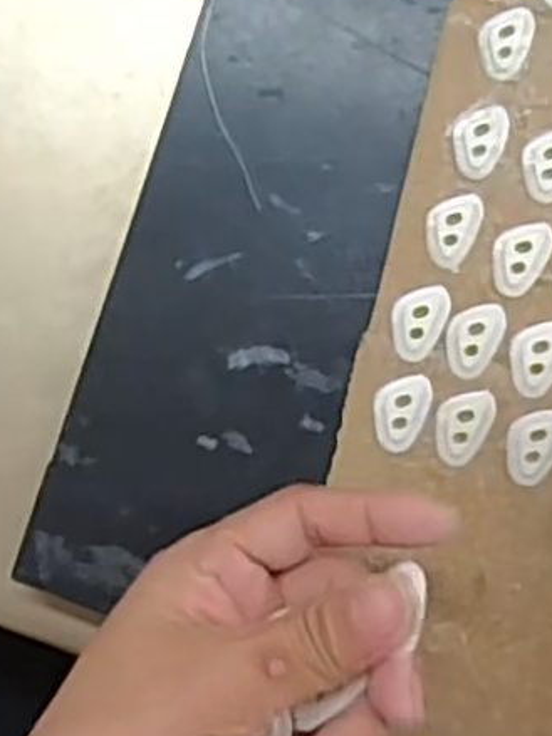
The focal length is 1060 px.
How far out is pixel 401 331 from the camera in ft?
1.174

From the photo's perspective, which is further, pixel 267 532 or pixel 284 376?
pixel 284 376

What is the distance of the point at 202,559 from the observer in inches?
11.79

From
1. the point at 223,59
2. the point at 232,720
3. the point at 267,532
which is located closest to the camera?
the point at 232,720

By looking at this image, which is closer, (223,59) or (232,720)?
(232,720)

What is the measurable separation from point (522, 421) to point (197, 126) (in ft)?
0.477

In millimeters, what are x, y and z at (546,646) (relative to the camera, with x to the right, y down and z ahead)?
(83, 86, 358)

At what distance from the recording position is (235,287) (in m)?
0.363

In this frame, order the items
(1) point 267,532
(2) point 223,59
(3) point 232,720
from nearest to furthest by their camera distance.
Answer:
(3) point 232,720, (1) point 267,532, (2) point 223,59

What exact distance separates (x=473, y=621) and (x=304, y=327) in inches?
4.20

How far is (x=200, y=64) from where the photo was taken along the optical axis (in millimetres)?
361

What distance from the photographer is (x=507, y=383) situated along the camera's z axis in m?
0.357

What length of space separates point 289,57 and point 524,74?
0.258ft

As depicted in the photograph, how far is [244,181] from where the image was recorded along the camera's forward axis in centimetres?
36.2

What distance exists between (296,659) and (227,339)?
0.119 m

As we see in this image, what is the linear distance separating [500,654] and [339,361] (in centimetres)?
10.4

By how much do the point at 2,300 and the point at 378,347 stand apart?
139 mm

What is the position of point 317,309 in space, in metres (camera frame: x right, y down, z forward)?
(0.014, -0.020, 0.361)

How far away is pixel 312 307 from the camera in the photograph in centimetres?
36.1

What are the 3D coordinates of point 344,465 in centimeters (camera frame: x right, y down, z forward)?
(2.2, 3.1, 35.9)

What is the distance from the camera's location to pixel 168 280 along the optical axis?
0.363m

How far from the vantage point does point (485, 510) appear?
14.07 inches
